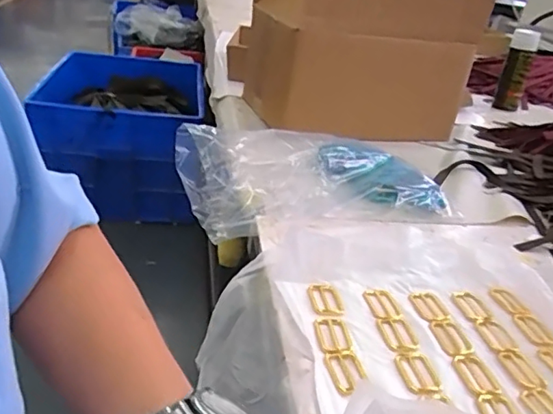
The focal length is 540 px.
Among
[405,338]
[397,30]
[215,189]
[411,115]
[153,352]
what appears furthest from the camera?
[411,115]

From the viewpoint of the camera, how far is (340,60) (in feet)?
4.138

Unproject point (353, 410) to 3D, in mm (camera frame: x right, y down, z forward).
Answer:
(55, 145, 384)

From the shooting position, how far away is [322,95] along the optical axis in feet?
4.509

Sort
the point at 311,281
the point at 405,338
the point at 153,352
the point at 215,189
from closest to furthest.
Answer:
the point at 153,352 → the point at 405,338 → the point at 311,281 → the point at 215,189

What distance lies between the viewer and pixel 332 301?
55.2 centimetres

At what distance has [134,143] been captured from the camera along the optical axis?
2.039 meters

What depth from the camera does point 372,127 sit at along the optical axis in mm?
1340

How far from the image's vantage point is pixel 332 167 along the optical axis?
0.779 m

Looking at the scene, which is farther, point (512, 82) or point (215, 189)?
point (512, 82)

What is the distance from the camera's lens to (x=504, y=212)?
31.21 inches

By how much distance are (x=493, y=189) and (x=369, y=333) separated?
478 mm

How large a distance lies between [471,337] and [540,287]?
11.0 centimetres

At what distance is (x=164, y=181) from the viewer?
6.858 ft

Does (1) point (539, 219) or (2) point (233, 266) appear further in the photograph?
(2) point (233, 266)

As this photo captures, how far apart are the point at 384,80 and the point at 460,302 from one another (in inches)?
28.92

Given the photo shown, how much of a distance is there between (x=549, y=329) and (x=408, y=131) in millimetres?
788

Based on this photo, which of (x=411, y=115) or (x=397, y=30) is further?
(x=411, y=115)

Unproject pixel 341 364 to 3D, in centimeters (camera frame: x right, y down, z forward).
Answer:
(5.6, 13.8, 47.3)

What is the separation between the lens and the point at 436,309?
559 mm

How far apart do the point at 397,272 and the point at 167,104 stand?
2065 mm

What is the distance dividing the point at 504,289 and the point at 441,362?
158 mm

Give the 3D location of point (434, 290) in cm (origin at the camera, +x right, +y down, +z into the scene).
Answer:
(17.3, 9.1, 59.0)
